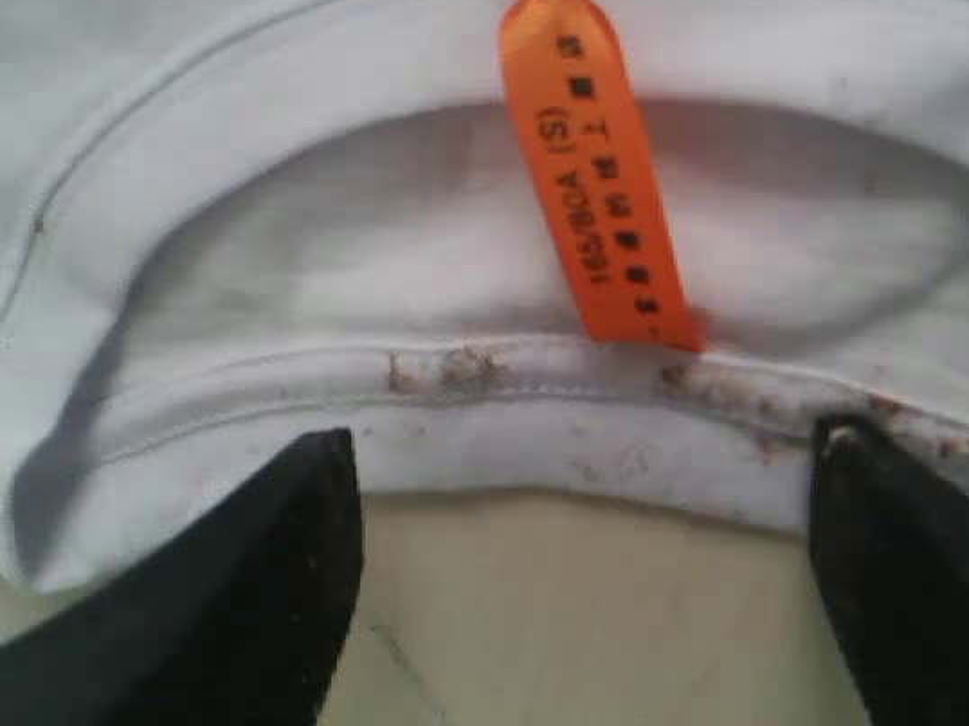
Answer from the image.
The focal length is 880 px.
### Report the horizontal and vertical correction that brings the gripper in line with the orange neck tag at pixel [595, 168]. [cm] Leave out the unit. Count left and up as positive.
-0.1, 4.5

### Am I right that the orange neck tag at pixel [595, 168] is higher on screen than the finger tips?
yes

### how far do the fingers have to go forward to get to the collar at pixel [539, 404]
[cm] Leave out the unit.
0.9

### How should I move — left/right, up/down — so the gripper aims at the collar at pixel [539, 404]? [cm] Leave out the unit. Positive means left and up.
0.6, 0.8

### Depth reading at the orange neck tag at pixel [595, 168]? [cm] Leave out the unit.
10.3

